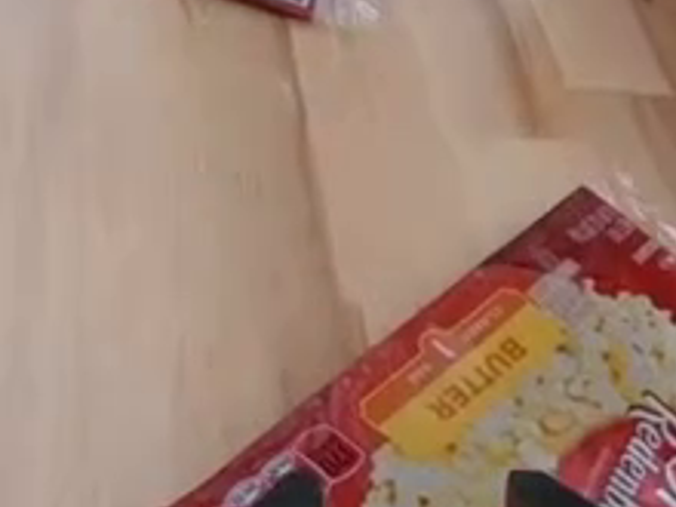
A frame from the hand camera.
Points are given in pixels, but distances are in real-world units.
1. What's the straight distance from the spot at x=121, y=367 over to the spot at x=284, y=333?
41 mm.
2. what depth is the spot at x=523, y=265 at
267 mm.
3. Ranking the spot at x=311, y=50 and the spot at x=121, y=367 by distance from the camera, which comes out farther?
The spot at x=311, y=50.
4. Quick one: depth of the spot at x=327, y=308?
253 mm.
